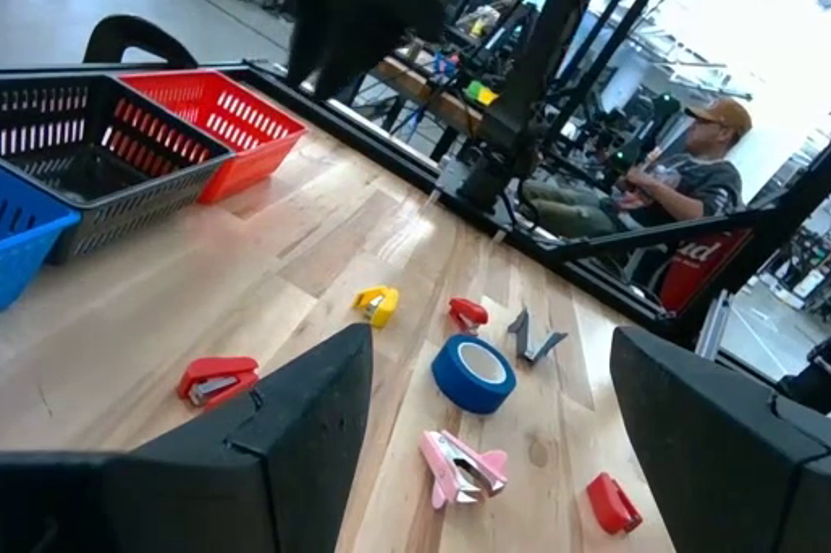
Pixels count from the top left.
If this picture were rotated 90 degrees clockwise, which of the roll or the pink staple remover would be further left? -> The pink staple remover
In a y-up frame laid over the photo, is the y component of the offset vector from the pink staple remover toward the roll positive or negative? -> Positive
